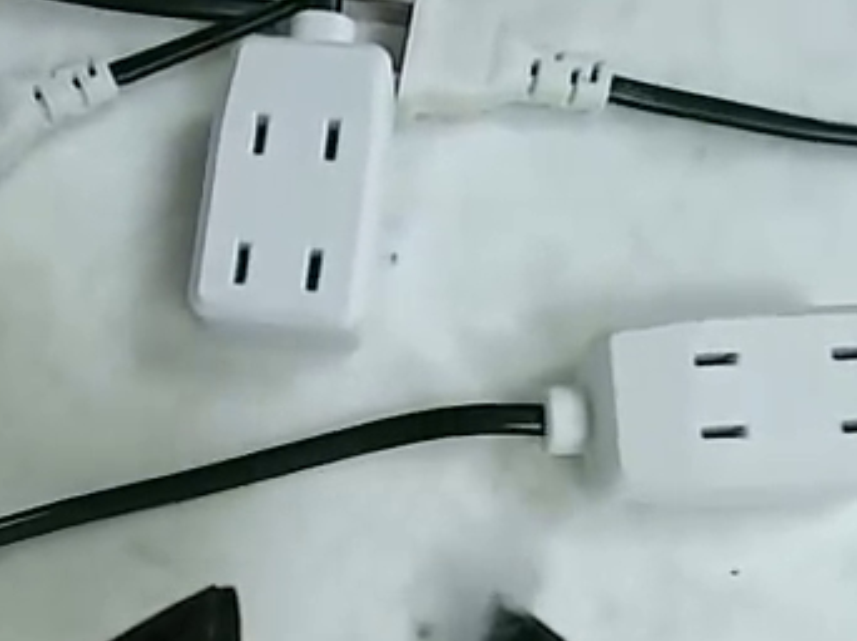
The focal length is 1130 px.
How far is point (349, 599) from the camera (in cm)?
19.2
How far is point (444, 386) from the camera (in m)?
0.20
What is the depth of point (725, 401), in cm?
17.7
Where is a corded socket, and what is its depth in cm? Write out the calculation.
Pixel: (747, 409)
Edges: (723, 319), (734, 504)
Span in the image = √((734 - 723)² + (504 - 319)²) = 185 px
Real span ≈ 2.9 cm
Distance from the camera = focal length × real span / span in the image = 1130 × 2.9 / 185 = 17.7 cm
